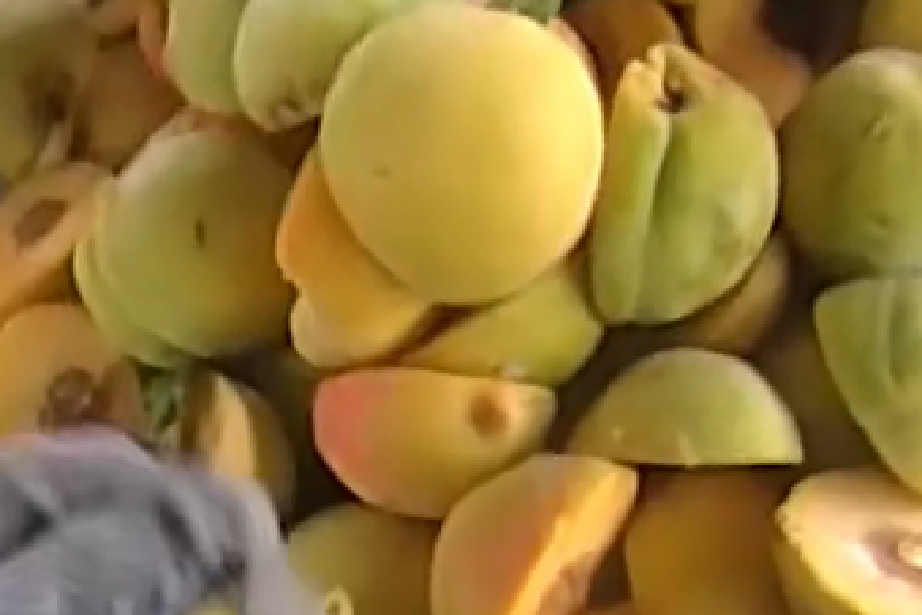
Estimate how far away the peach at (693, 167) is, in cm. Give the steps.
Endpoints: (679, 43), (629, 325)
Physical size ≈ 7.2 cm
Apparent size = √((679 − 629)² + (325 − 43)²) = 286 px
Focal length ≈ 1660 px
Distance from the camera = focal length × physical size ÷ apparent size = 1660 × 7.2 ÷ 286 = 41.8 cm
